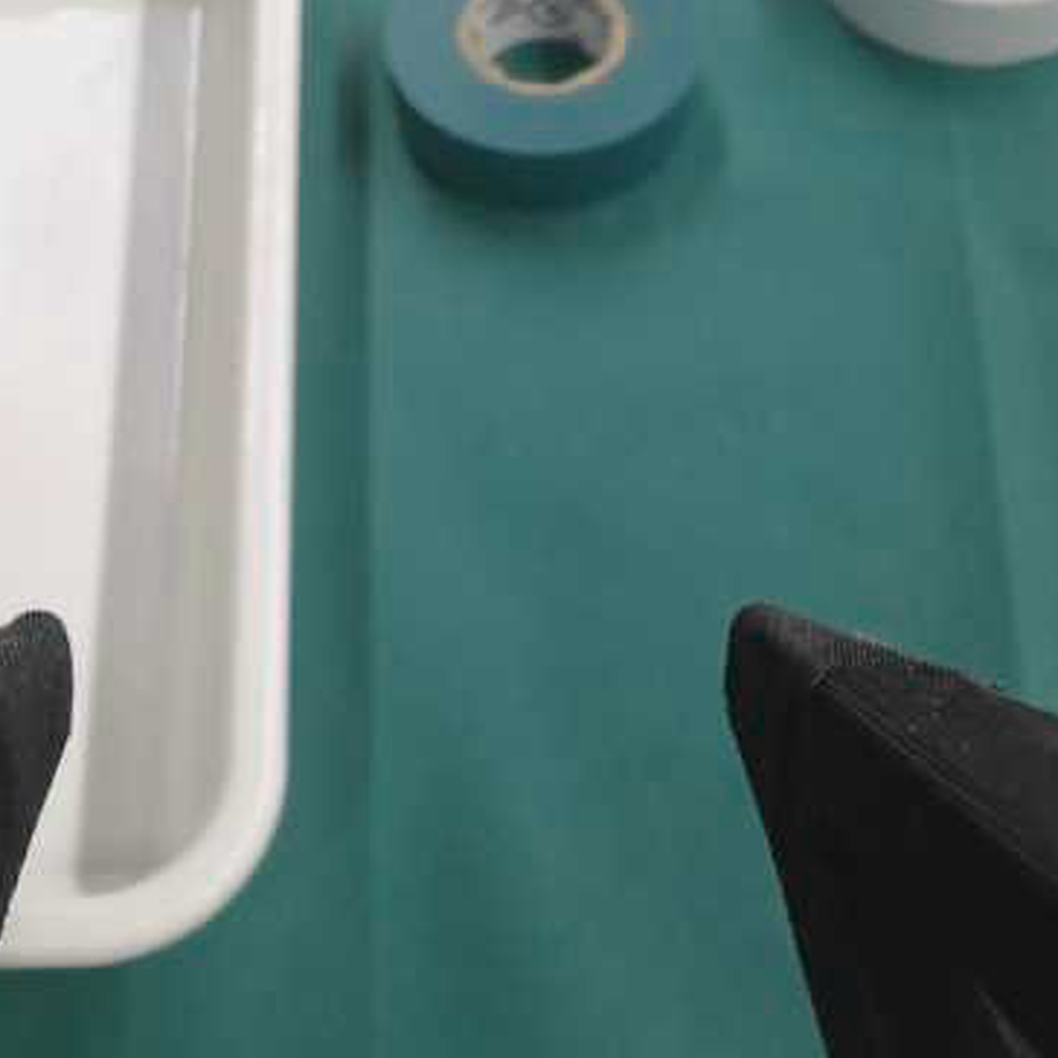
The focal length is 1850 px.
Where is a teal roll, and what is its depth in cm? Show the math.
Pixel: (539, 42)
Edges: (390, 65), (696, 65)
Size in pixels = 696 − 390 = 306 px
Actual size ≈ 6.7 cm
Distance = focal length × actual size ÷ size in pixels = 1850 × 6.7 ÷ 306 = 40.5 cm
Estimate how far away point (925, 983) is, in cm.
13.2
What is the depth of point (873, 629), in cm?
35.6
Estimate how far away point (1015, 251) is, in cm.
39.7
